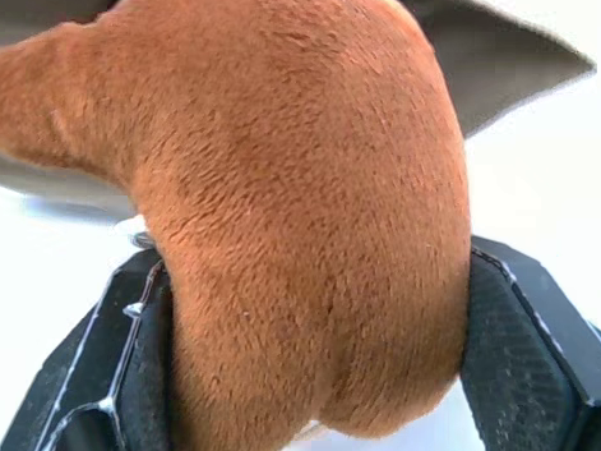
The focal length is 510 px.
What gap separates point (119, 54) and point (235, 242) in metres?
0.036

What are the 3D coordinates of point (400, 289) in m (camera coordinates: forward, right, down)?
(0.079, 0.015, 0.010)

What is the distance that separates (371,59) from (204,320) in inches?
1.89

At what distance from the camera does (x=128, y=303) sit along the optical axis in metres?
0.073

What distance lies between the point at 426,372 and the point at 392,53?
0.171 feet

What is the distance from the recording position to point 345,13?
0.079 meters

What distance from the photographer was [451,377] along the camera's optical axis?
8.8cm

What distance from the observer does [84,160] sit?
0.083 meters

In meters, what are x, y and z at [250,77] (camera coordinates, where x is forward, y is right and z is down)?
(0.075, -0.008, -0.023)

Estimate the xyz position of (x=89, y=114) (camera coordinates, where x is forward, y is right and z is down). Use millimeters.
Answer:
(78, -34, -18)

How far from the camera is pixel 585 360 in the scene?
6.5cm

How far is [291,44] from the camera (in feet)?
0.251

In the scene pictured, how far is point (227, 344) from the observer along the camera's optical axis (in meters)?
0.074

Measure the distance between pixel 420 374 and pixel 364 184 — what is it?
0.107ft

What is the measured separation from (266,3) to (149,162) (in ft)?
0.102

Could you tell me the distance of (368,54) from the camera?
0.261 ft

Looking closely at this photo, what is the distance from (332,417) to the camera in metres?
0.084
